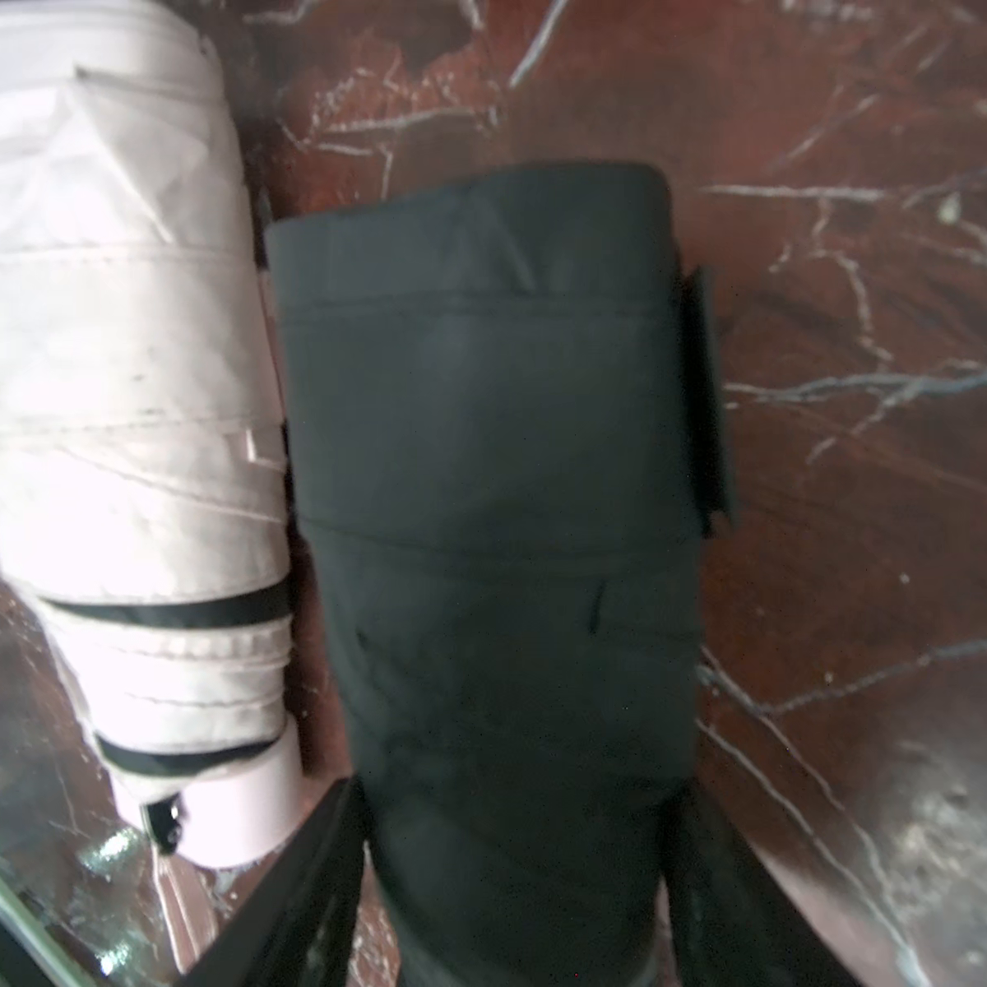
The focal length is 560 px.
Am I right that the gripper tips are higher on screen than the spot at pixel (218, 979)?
Yes.

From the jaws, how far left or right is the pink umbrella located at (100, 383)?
It's 2.8 inches to the left.

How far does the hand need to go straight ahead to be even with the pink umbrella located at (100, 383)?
1.1 inches ahead.

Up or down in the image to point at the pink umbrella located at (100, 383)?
Up in the wrist-cam view.

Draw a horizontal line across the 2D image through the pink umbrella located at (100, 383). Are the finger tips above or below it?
In the 2D image, the finger tips are below the pink umbrella located at (100, 383).

